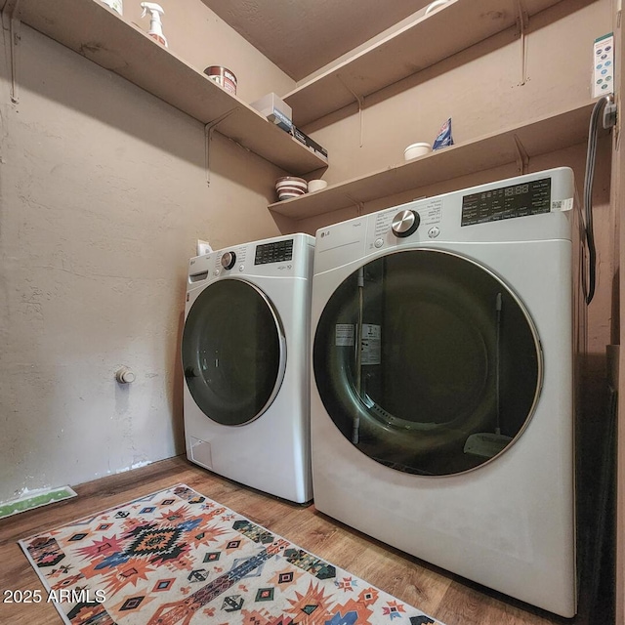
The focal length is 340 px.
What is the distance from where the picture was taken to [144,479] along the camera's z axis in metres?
1.30

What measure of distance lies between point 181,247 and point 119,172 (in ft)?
1.23

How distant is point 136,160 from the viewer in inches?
57.4

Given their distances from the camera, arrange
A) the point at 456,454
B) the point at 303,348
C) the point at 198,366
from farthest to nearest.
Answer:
the point at 198,366 > the point at 303,348 > the point at 456,454

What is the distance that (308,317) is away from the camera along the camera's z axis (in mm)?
1120

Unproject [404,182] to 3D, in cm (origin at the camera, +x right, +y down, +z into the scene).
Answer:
(44, -63, 165)

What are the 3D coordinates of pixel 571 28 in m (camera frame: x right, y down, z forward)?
(1.03, -1.13, 1.36)

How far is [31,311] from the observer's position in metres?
1.15

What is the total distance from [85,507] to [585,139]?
7.06 feet

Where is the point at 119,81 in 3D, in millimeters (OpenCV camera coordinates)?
(-797, -954, 1419)

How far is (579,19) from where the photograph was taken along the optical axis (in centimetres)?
135

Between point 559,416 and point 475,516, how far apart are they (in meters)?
0.28

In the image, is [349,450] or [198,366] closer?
[349,450]

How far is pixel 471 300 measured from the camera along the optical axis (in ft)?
2.50

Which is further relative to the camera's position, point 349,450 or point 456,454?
point 349,450

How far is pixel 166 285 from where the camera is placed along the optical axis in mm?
1531

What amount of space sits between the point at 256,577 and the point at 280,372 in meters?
0.52

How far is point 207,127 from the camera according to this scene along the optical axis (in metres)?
1.73

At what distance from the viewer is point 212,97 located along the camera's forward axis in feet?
5.01

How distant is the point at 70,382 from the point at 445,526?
1.28 meters

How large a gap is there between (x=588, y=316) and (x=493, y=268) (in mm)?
816

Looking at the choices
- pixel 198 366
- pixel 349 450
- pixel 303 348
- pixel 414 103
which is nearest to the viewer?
pixel 349 450

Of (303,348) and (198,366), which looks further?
(198,366)
